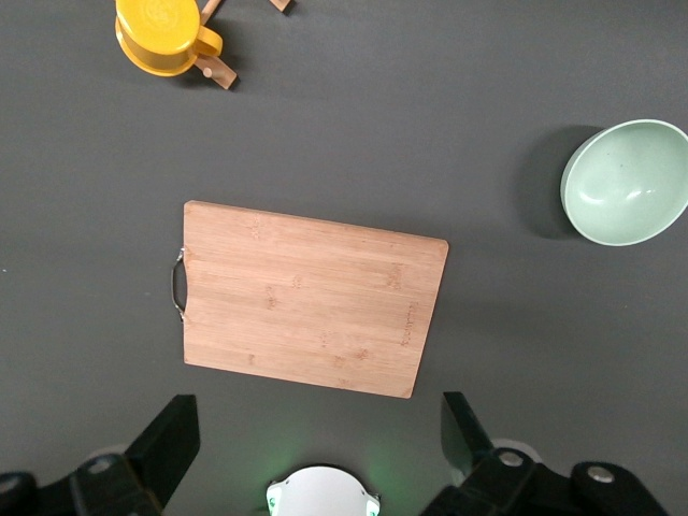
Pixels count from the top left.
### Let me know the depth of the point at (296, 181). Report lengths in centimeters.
50.6 centimeters

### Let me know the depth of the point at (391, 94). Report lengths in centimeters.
46.7 centimeters

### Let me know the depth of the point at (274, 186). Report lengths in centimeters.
51.0 centimeters

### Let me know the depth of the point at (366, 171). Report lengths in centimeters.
49.8 centimeters

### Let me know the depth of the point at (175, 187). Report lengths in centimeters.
51.6 centimeters

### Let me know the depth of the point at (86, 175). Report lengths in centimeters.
51.6 centimeters

